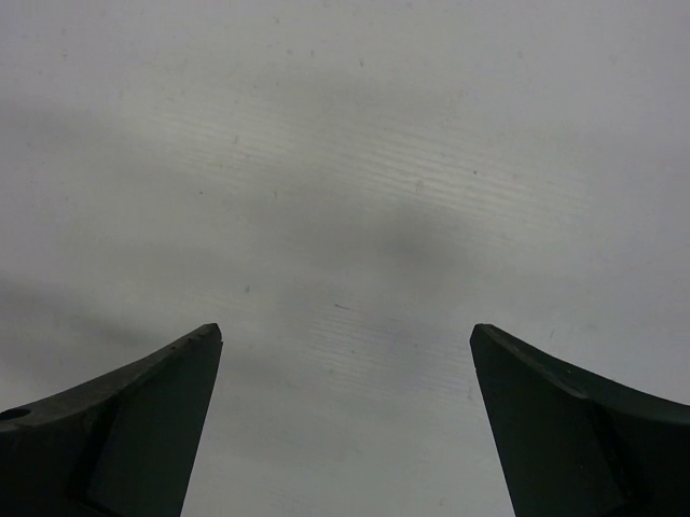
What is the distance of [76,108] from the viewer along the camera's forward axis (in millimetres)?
273

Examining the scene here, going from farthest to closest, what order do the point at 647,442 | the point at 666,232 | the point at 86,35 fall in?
the point at 86,35
the point at 666,232
the point at 647,442

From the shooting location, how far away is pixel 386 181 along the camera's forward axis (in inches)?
10.10

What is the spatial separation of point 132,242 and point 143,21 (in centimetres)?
14.0

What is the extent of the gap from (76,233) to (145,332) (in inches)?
3.22

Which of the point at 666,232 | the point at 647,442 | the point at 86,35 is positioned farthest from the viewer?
the point at 86,35

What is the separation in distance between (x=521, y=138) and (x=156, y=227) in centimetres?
23.4

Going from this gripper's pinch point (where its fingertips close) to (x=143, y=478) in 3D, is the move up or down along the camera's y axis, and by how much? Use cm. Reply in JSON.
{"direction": "down", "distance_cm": 2.4}

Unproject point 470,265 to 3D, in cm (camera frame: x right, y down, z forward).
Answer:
(7.3, 0.2, 25.7)

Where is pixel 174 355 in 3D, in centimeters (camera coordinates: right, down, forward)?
(-4.5, 2.4, 10.8)

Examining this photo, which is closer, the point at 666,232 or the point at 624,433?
the point at 624,433

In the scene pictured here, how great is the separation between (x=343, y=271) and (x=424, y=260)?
51 millimetres

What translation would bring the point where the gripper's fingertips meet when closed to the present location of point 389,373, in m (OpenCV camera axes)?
(0.027, 0.049, 0.124)

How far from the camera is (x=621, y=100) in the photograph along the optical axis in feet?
0.772

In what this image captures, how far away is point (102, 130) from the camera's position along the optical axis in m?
0.273

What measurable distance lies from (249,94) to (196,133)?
4.2 cm

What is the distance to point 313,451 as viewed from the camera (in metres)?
0.287

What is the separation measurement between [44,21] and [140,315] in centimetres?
19.8

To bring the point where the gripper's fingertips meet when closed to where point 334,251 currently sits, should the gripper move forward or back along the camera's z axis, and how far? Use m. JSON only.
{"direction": "forward", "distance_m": 0.117}

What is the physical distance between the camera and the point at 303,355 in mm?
278

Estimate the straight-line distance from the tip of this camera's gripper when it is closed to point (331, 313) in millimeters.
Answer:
124

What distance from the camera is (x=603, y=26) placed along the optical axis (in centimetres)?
23.2

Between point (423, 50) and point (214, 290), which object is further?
point (214, 290)

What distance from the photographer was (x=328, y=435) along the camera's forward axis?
284mm

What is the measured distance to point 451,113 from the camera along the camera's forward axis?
247mm

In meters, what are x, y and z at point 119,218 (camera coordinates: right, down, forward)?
(-0.154, -0.029, 0.280)
